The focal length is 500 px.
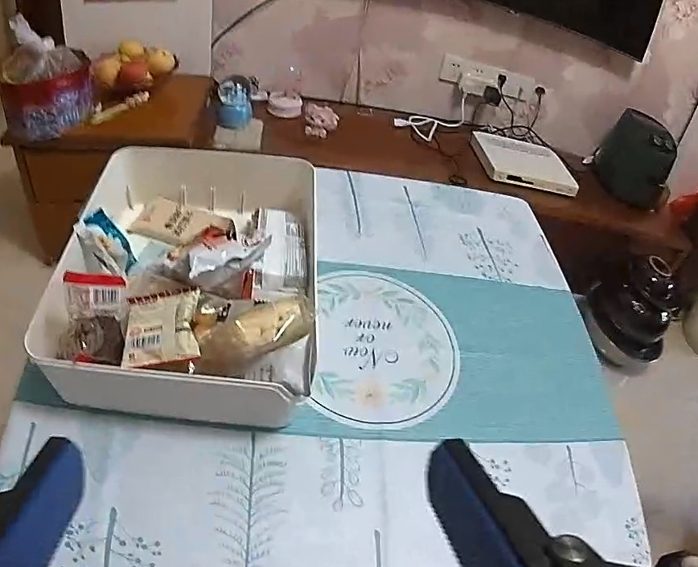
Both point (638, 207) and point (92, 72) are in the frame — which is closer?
point (92, 72)

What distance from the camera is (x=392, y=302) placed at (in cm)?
56.9

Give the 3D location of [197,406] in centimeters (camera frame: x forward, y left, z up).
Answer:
(38.6, 12.3, -10.2)

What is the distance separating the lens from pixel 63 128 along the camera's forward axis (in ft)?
3.237

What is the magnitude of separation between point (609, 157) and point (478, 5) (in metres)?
0.701

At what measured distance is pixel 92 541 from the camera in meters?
0.319

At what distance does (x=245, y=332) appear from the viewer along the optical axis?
36.8 cm

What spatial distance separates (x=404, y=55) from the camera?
4.793 ft

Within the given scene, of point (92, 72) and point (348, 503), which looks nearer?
point (348, 503)

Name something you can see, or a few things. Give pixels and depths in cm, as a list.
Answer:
- white bin [173, 396]: 37.4 cm
- table [318, 540]: 36.7 cm

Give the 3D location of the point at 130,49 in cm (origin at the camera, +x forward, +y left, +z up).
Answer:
(117.5, 57.5, 67.1)

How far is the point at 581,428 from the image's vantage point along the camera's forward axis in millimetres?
500

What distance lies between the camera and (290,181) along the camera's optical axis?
594 millimetres

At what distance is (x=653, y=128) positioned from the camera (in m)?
1.434

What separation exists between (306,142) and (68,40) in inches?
31.05

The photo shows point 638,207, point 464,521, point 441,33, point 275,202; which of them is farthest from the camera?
point 638,207

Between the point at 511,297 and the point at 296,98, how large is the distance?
1.064 m

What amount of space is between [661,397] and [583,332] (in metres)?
1.265
